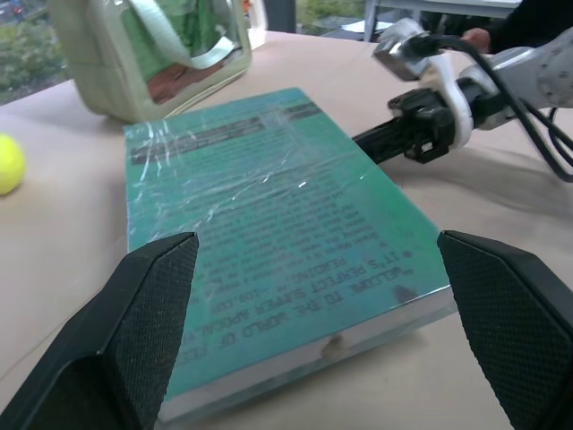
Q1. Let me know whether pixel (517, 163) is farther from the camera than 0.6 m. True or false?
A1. False.

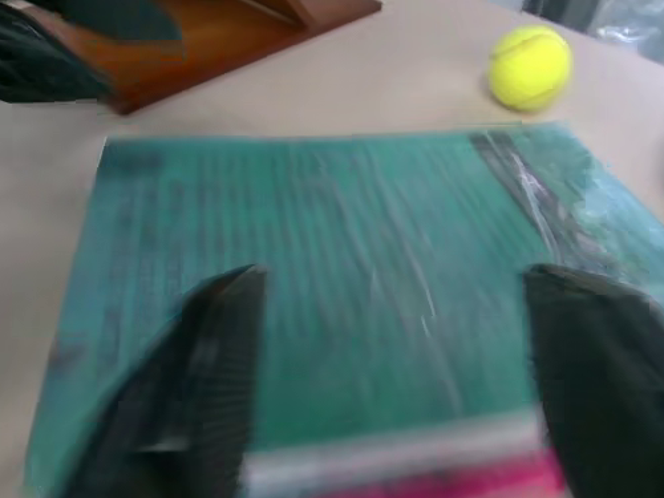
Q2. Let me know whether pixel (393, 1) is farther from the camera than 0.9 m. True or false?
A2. False.

